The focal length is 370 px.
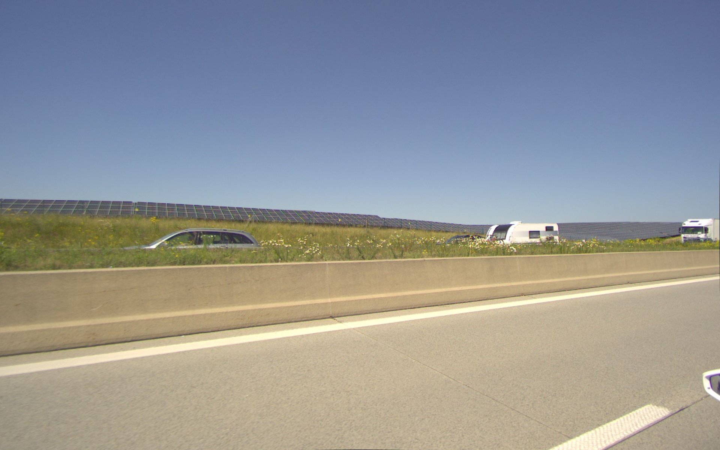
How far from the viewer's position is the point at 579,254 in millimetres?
10352

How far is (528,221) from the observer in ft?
96.7

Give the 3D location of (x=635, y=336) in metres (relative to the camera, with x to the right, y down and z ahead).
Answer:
(3.89, 1.49, 5.28)

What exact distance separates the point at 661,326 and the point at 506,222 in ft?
87.2

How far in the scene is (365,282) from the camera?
265 inches

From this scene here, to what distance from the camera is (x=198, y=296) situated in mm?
5274

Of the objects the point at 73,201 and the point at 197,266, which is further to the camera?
the point at 73,201

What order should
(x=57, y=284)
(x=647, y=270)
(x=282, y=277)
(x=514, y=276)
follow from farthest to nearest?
1. (x=647, y=270)
2. (x=514, y=276)
3. (x=282, y=277)
4. (x=57, y=284)

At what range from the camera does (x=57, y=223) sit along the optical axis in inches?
944

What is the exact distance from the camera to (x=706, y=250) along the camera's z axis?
14.9m

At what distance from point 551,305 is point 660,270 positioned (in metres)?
8.34

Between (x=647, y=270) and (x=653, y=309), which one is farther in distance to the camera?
(x=647, y=270)

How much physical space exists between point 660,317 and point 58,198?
52786mm

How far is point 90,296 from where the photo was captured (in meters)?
4.65

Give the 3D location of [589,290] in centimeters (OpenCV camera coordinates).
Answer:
(564, 149, 917)

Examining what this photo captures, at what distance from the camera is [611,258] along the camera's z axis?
11.2m

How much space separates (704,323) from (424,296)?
4.55 meters

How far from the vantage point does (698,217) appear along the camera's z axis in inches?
1942

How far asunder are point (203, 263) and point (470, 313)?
4.50 m

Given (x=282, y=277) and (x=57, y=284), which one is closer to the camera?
(x=57, y=284)

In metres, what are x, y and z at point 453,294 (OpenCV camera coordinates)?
(1.91, 1.35, 7.71)

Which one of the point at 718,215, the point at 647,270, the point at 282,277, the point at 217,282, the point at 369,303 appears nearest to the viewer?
the point at 217,282

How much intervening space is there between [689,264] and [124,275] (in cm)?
1769
